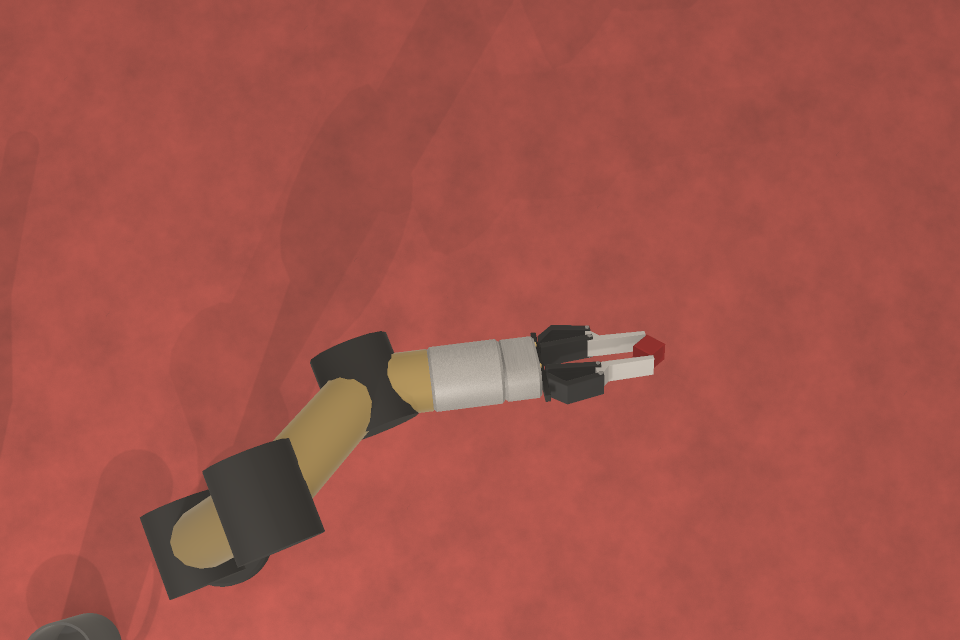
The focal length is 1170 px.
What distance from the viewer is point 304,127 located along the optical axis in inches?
60.17

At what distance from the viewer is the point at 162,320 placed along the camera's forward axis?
1.488 meters

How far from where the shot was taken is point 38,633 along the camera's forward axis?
1333mm

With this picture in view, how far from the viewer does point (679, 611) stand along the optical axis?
4.713 ft

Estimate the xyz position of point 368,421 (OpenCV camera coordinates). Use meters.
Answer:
(-0.113, 0.103, 1.178)

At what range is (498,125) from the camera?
153.1cm

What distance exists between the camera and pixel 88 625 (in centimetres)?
135.5

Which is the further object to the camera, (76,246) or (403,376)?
(76,246)

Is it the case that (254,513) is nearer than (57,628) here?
Yes

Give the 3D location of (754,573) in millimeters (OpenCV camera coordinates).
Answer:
(340, 314, 1444)

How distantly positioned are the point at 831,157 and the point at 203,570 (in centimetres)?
93.9

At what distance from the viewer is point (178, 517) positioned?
122.5 centimetres

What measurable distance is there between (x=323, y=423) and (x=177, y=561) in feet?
0.787

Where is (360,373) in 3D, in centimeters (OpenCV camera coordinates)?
(-12.2, 5.4, 118.7)

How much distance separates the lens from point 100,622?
54.96 inches

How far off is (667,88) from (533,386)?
536mm

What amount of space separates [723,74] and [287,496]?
2.786 feet

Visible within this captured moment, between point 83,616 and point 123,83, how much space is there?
68.1 cm

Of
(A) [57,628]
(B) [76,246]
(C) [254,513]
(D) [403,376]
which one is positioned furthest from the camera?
(B) [76,246]

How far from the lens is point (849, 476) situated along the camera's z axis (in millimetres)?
1463

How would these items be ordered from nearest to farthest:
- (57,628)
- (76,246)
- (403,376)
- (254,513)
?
1. (254,513)
2. (403,376)
3. (57,628)
4. (76,246)

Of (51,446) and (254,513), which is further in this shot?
(51,446)

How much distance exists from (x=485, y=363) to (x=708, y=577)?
18.03 inches
